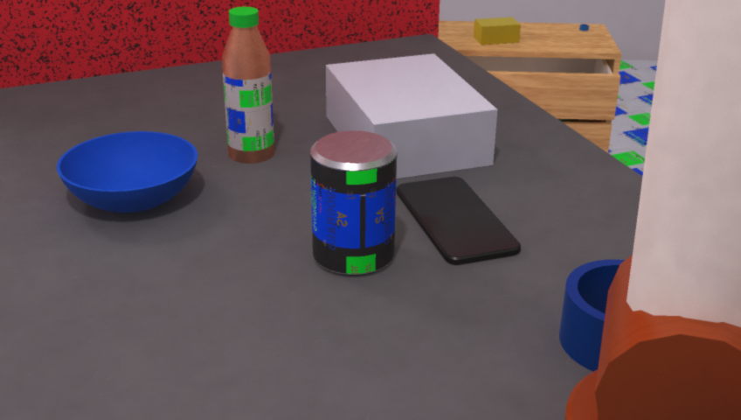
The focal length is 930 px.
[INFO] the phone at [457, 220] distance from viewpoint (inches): 35.0
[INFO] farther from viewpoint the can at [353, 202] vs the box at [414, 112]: box
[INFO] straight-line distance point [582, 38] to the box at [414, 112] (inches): 47.9
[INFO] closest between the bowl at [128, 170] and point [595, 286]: point [595, 286]
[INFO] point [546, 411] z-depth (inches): 26.2
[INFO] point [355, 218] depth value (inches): 30.9
